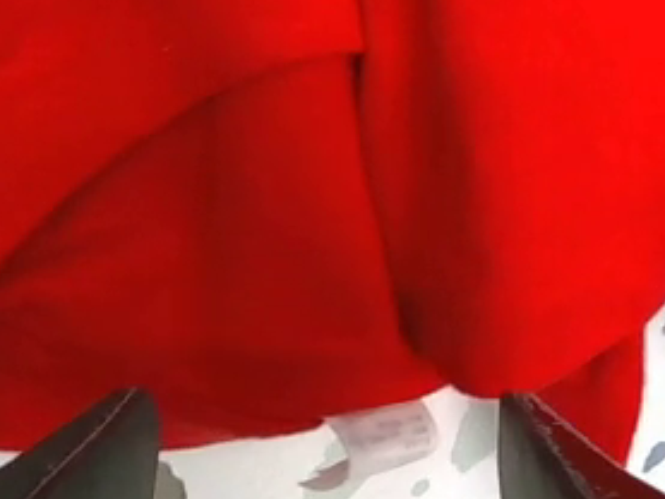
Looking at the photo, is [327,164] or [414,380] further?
[414,380]

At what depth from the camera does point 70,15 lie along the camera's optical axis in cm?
16.2

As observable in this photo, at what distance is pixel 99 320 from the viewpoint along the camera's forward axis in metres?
0.178

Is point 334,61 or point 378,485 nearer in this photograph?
point 334,61

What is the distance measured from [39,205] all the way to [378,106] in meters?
0.062

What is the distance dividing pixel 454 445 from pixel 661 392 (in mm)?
67

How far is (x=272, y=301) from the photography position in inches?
6.97

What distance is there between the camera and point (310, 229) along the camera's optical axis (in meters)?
0.169

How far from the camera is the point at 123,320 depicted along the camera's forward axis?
0.587ft

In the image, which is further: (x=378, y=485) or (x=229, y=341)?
(x=378, y=485)

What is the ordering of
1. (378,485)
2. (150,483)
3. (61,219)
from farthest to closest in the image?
(378,485), (61,219), (150,483)

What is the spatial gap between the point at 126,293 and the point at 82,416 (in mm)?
48

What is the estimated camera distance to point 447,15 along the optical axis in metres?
0.145

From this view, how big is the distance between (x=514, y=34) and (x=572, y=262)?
42 mm

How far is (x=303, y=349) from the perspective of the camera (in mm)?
181

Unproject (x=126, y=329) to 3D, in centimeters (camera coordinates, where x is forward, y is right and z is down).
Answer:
(18.0, -3.9, 1.5)

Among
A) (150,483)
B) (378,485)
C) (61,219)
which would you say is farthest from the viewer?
(378,485)

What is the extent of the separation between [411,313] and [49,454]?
0.259 ft

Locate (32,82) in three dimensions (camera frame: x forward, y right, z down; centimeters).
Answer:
(16.4, -5.2, -2.9)

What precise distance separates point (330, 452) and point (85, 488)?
0.388 ft

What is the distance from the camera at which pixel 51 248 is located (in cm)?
17.3

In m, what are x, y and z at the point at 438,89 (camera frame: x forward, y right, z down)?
(0.151, 0.017, -0.026)

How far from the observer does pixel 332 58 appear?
159 mm
